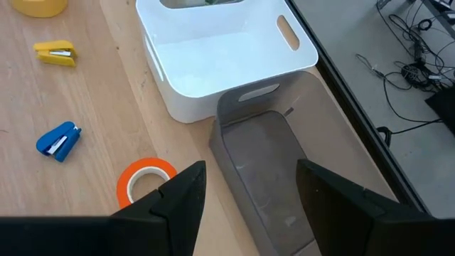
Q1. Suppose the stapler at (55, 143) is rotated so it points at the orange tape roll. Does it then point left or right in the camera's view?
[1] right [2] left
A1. [1]

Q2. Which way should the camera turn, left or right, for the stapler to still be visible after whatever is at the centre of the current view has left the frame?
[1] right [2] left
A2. [2]

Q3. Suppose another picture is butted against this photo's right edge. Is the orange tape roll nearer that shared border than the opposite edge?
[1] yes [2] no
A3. [2]

